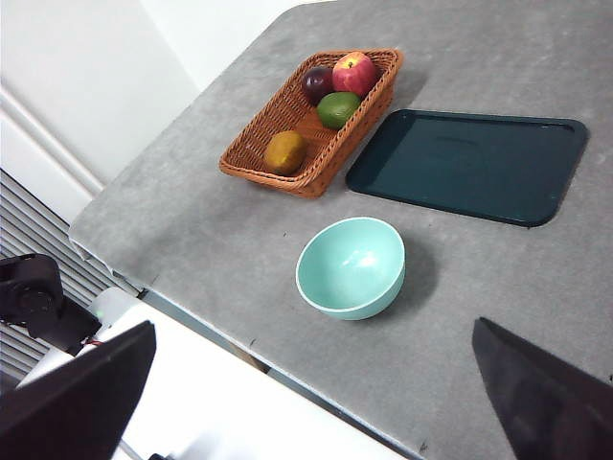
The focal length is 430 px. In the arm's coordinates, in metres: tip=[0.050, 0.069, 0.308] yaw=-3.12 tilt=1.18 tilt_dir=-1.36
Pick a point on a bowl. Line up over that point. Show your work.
Bowl: pixel (351, 267)
Going straight down, the gripper lands: below the image
Error right in the image ≈ -0.080 m
Error up in the image ≈ 0.254 m
Image right, in the arm's axes = (cos(yaw), sin(yaw)) = (cos(-3.12), sin(-3.12)) = (-1.000, -0.022)
Image up, in the arm's axes = (-sin(yaw), cos(yaw)) = (0.022, -1.000)
Move = error right * image right + error up * image up = -0.080 * (-1.000, -0.022) + 0.254 * (0.022, -1.000) = (0.086, -0.252) m
Target = tip + move = (0.050, 0.069) + (0.086, -0.252) = (0.136, -0.183) m
Distance to move = sqrt(0.086^2 + (-0.252)^2) = 0.266 m
Already lined up (within 0.02 m)? 0.266 >= 0.02, so no
